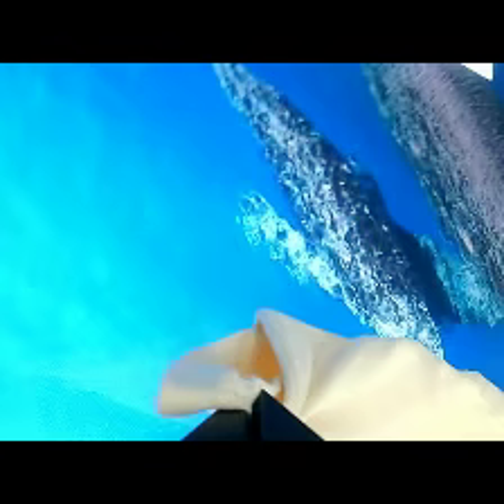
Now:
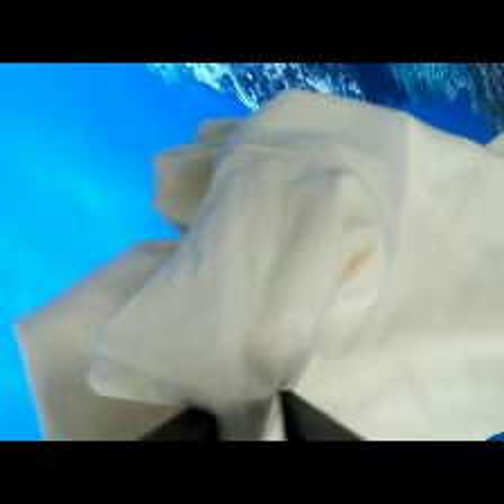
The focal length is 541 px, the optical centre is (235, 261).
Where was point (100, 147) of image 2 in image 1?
[240, 306]
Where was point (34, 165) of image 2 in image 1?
[196, 310]
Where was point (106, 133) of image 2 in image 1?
[246, 297]
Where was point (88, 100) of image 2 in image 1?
[240, 272]
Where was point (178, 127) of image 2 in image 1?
[294, 302]
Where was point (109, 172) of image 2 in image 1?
[242, 325]
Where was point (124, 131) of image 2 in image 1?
[258, 298]
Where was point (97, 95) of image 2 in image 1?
[246, 270]
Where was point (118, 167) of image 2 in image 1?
[248, 323]
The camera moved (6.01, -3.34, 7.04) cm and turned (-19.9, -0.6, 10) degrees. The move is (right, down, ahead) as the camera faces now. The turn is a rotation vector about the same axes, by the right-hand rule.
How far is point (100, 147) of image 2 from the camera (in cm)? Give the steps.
Same point in image 1: (240, 306)
Lens distortion: small
Without the rotation = (240, 306) rotated by (19.9, 0.6, -10) degrees = (237, 113)
Parallax in x = 237 - 100 = 137 px
Pixels from centre = 237 - 235 = 2 px
Depth = (focal length × move right - pixels from centre × move ahead) / parallax = (541 × 6.01 - 2 × 7.04) / 137 = (3251.41 - 14.08) / 137 = 3237.33 / 137 = 23.6 cm
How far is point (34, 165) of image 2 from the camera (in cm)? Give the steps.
Same point in image 1: (196, 310)
Lens distortion: small
Without the rotation = (196, 310) rotated by (19.9, 0.6, -10) degrees = (193, 126)
Parallax in x = 193 - 34 = 159 px
Pixels from centre = 193 - 235 = -42 px
Depth = (focal length × move right - pixels from centre × move ahead) / parallax = (541 × 6.01 - (-42) × 7.04) / 159 = (3251.41 - (-295.68)) / 159 = 3547.09 / 159 = 22.3 cm
